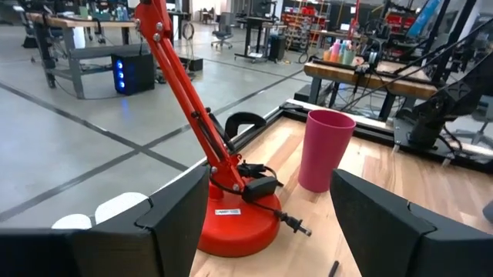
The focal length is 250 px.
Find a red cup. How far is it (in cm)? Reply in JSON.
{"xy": [329, 129], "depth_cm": 37.6}
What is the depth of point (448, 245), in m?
0.050
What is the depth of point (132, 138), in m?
2.213
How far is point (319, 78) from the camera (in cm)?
163.8
